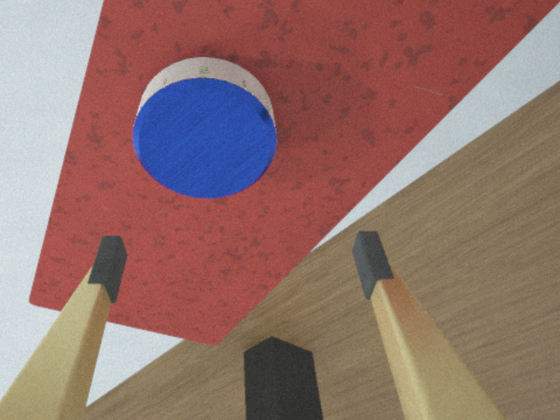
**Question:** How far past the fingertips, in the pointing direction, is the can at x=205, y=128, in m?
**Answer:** 0.094 m or so.

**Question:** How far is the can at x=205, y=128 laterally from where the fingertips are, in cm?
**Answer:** Roughly 1.7 cm to the left.

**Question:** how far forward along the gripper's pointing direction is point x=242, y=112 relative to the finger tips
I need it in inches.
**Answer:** Around 3.7 in forward.

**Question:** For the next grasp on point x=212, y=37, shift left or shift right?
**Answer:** From what I can see, left.

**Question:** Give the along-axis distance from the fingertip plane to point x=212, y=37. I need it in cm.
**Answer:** Still 12.9 cm.

